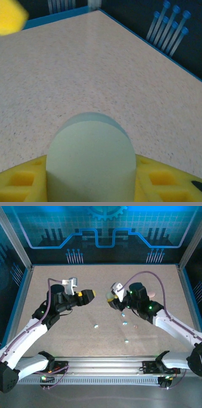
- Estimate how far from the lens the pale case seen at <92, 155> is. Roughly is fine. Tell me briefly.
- Maybe 69 millimetres.
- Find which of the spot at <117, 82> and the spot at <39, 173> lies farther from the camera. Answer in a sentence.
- The spot at <117, 82> lies farther out.
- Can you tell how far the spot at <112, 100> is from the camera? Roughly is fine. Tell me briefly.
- Estimated at 425 millimetres.
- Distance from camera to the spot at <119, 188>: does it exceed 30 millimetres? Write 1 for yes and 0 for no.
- 1
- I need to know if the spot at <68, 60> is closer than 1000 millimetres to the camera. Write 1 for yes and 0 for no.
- 1
